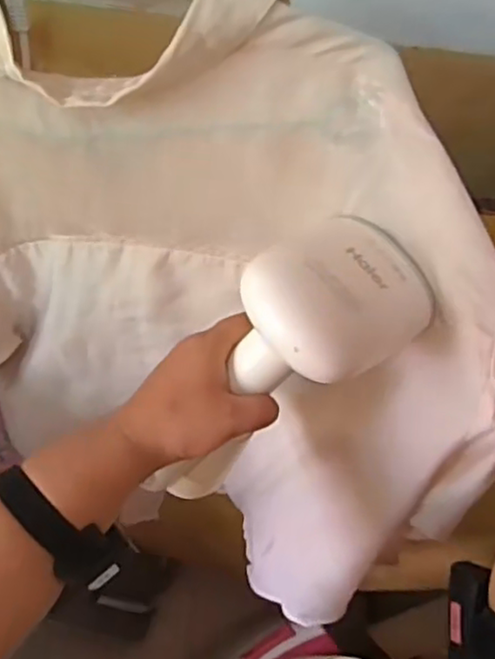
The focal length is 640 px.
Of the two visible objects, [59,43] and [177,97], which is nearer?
[177,97]

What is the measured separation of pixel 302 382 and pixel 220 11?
0.322 meters

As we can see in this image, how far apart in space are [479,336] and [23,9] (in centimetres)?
38.7

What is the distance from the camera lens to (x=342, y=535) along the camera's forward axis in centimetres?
64.1

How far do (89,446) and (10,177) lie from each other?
258 mm

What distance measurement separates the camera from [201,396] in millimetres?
408

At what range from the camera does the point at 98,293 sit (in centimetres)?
60.5

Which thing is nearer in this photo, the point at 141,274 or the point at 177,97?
the point at 177,97

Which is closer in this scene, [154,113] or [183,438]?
[183,438]

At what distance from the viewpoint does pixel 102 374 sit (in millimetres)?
697

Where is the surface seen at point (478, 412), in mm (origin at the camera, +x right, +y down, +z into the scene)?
(144, 52, 429)

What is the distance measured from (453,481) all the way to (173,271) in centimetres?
27.7

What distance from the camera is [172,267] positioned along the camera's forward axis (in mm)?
556

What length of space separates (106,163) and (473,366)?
30.5cm

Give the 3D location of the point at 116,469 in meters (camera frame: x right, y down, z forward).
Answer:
(-0.081, 0.085, 0.385)

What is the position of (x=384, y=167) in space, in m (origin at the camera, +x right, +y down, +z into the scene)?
(0.088, -0.107, 0.430)

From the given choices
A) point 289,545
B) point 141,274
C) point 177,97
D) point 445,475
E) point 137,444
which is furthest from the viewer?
point 289,545

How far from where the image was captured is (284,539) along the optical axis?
0.784m

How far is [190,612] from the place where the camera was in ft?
4.627

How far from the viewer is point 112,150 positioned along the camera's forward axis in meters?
0.486

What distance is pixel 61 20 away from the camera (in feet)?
1.740

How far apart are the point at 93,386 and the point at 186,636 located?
2.998 feet

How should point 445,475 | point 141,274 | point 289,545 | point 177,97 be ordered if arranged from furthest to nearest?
point 289,545 → point 141,274 → point 445,475 → point 177,97
